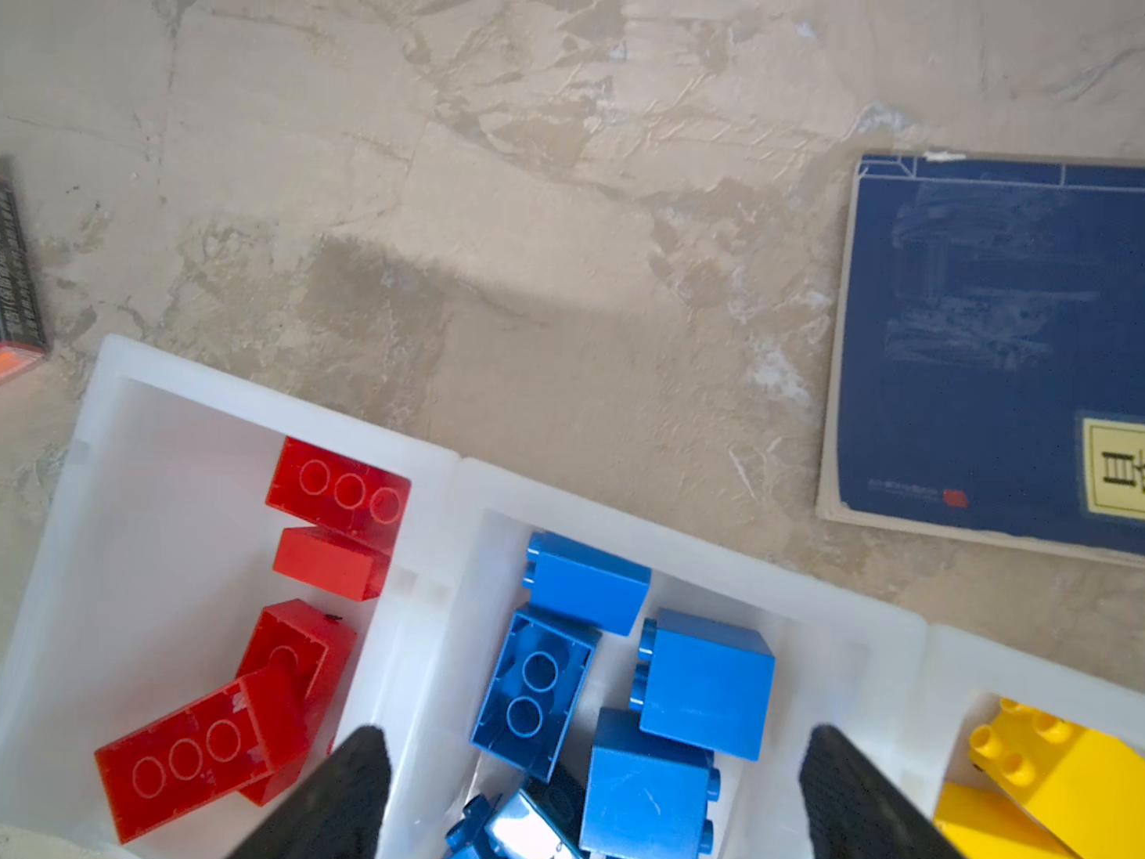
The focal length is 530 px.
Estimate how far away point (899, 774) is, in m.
0.122
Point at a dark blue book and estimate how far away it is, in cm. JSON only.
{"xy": [1098, 359], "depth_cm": 17.9}
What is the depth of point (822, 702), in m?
0.132
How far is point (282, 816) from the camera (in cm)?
7.2
